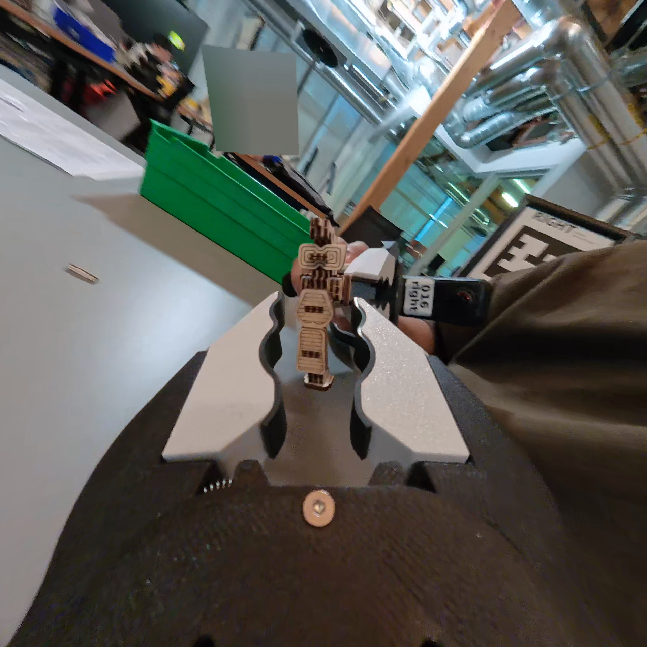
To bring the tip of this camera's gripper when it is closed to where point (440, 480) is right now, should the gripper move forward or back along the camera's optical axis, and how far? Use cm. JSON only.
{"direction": "back", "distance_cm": 9.4}

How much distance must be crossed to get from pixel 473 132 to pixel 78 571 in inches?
174.56

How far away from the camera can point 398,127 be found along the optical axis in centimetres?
454.7

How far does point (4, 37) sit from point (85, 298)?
14.978 feet

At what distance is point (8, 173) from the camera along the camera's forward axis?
0.262 meters

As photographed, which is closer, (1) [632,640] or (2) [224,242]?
(1) [632,640]

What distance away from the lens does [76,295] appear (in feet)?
0.657

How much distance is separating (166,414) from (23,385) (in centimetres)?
12.9

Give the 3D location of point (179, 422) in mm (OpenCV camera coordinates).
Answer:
(-37, 25, 70)

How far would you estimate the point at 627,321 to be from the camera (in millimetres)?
219

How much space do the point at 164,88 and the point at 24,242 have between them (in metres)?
3.829

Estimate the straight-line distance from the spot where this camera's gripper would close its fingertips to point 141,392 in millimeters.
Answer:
131

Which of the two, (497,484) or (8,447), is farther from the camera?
(8,447)

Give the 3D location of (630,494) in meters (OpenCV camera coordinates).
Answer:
(0.182, 0.101, 0.161)

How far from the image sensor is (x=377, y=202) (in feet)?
8.932

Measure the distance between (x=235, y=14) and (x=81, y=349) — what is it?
7.606m

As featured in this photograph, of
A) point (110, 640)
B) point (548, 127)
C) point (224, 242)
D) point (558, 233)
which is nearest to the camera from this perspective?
point (110, 640)

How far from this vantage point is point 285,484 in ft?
0.605

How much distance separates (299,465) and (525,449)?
0.570 ft

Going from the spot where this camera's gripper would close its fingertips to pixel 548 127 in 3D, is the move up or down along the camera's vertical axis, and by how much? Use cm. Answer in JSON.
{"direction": "up", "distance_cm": 211.9}

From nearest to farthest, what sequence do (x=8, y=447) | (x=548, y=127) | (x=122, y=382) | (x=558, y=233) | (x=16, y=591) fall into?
(x=16, y=591)
(x=8, y=447)
(x=122, y=382)
(x=558, y=233)
(x=548, y=127)

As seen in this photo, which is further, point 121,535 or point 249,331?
point 249,331

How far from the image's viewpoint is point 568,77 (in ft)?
6.204

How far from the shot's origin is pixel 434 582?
0.042 meters

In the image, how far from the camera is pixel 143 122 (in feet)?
8.572

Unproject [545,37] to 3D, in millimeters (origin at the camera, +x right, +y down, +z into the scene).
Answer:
(1440, -1851, 1759)

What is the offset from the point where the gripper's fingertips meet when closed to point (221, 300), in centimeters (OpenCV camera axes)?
(-12.0, -1.2, 16.5)
